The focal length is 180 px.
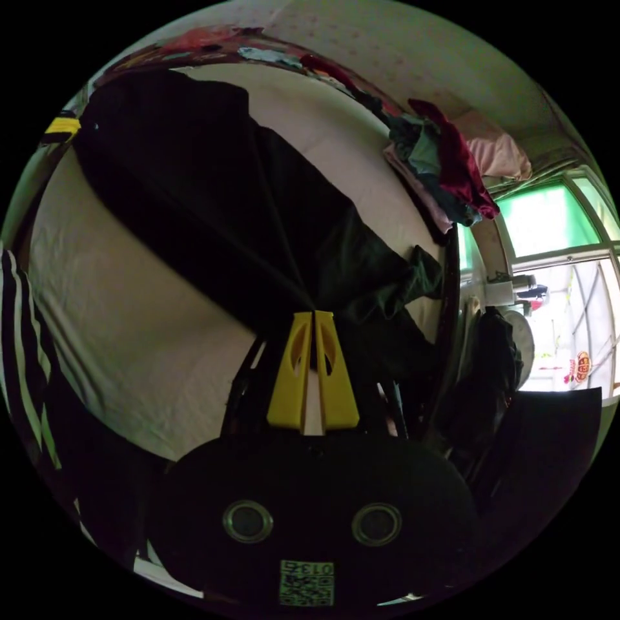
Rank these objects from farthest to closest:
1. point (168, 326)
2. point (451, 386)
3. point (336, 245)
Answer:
point (451, 386) > point (336, 245) > point (168, 326)

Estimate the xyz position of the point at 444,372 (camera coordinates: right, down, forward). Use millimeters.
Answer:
(314, 134, 349)

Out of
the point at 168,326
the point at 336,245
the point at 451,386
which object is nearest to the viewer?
the point at 168,326

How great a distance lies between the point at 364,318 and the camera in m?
0.273

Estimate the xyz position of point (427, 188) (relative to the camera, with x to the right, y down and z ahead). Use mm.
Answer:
(332, -366, 382)

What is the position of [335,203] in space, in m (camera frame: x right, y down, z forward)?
(0.036, -0.176, 0.250)

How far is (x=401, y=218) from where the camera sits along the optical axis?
372 mm

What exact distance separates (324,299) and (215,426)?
21.3 centimetres

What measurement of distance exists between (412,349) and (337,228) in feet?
0.904

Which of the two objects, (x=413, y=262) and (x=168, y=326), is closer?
(x=168, y=326)

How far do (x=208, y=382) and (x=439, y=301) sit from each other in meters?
0.558

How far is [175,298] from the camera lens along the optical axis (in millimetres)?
162

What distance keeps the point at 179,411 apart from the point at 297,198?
312 millimetres

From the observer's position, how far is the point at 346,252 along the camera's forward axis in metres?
0.258

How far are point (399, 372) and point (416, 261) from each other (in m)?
0.242

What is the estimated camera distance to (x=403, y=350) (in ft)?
1.065

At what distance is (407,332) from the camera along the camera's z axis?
33.2cm

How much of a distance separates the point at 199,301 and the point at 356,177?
37.6cm

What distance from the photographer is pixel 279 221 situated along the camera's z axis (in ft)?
0.689

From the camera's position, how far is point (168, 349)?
15.6 centimetres

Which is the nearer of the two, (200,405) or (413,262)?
(200,405)

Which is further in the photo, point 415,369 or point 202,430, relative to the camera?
point 415,369

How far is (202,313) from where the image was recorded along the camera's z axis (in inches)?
6.92
